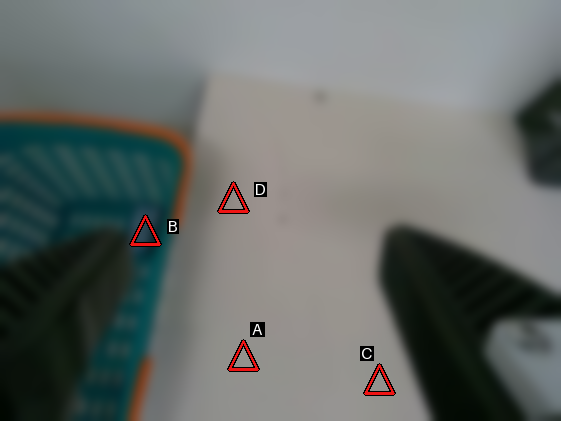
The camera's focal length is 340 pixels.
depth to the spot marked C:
35.9 centimetres.
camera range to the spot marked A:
35.7 centimetres.
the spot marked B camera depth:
52.7 centimetres.
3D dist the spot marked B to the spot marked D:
18.2 centimetres.
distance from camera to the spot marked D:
43.3 centimetres.
